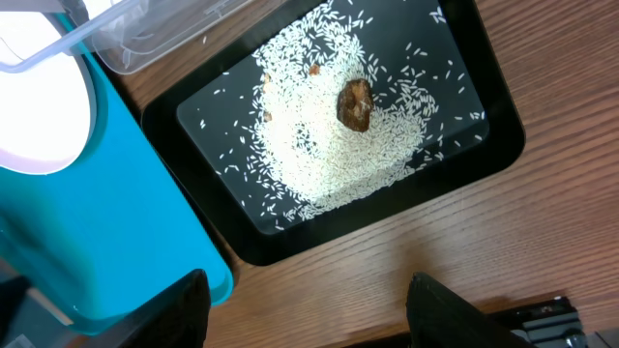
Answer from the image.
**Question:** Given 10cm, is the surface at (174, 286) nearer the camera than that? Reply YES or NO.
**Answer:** YES.

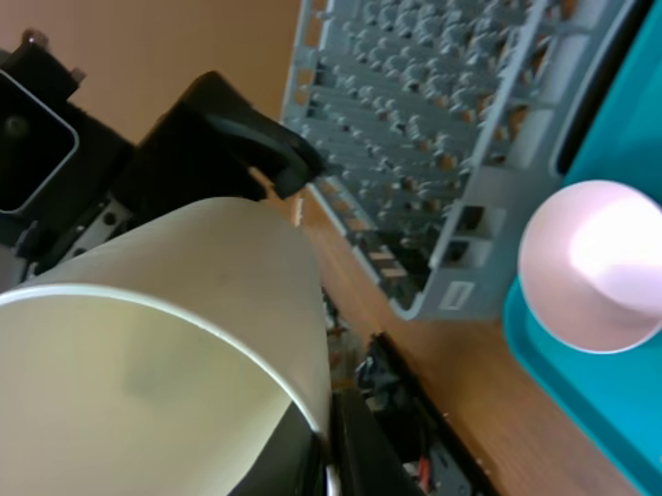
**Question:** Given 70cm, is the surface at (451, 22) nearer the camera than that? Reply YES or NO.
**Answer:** YES.

